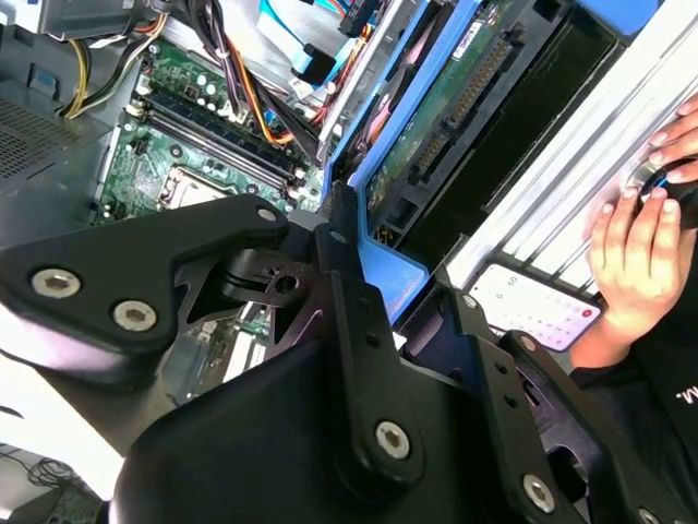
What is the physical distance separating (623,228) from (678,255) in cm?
5.0

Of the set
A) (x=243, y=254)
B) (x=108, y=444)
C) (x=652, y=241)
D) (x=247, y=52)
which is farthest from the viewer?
(x=652, y=241)

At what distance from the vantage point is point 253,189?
408 millimetres

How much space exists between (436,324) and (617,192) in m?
0.391

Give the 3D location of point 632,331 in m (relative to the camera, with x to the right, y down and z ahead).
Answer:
(0.336, 0.086, 0.506)

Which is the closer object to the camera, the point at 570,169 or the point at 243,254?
the point at 243,254

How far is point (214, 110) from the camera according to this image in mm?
365

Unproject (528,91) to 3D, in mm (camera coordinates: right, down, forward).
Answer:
(48, -44, 113)

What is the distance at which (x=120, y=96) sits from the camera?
0.372 m

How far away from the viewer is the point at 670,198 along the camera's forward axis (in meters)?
0.383

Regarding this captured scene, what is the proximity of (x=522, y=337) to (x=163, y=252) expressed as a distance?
3.94 inches

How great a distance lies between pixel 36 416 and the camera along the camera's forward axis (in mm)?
68

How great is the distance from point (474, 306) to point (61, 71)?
40.4cm

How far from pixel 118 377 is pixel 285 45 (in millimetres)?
163

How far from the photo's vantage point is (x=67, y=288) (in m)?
0.067

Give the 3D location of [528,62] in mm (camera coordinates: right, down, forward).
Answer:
(47, -50, 110)

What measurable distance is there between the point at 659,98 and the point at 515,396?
1.360 ft

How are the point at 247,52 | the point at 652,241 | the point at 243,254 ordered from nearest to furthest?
the point at 243,254, the point at 247,52, the point at 652,241

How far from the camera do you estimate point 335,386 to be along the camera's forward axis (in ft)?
0.245

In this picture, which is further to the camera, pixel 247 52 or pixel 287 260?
pixel 247 52

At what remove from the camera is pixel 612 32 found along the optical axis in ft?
0.342

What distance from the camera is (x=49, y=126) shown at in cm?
34.2

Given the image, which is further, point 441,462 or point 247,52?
point 247,52
